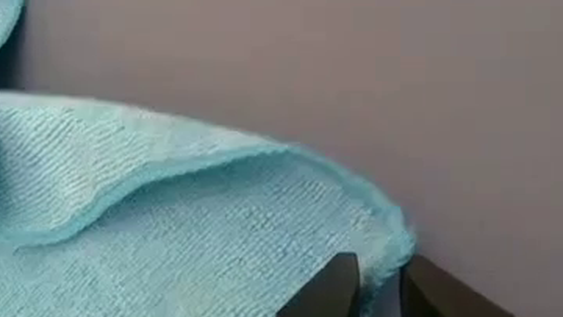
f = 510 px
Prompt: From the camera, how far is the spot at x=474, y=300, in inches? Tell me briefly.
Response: The spot at x=474, y=300 has a depth from the camera of 3.0 in.

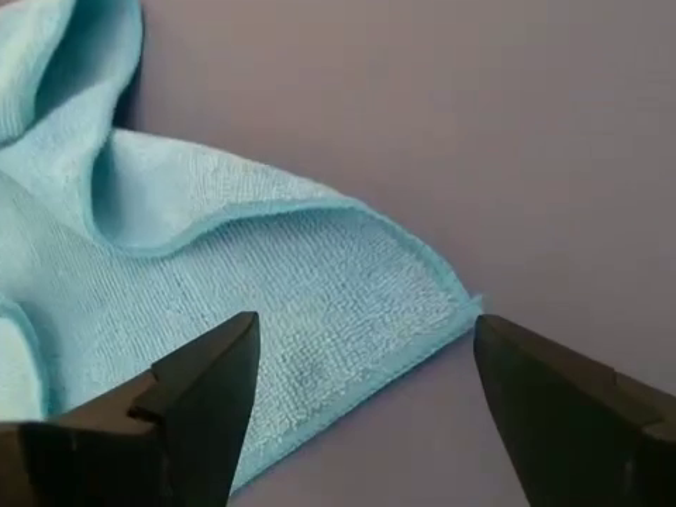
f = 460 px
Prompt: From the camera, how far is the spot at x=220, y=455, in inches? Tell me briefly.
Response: The spot at x=220, y=455 has a depth from the camera of 3.0 in.

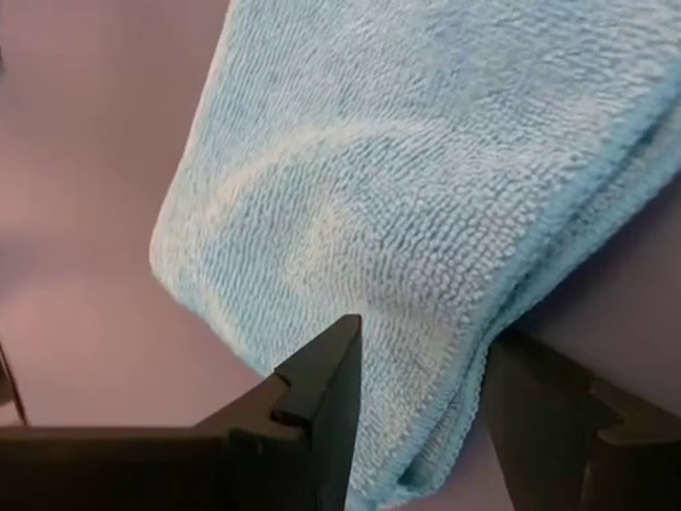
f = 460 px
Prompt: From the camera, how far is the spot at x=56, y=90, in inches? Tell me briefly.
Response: The spot at x=56, y=90 has a depth from the camera of 13.0 in.

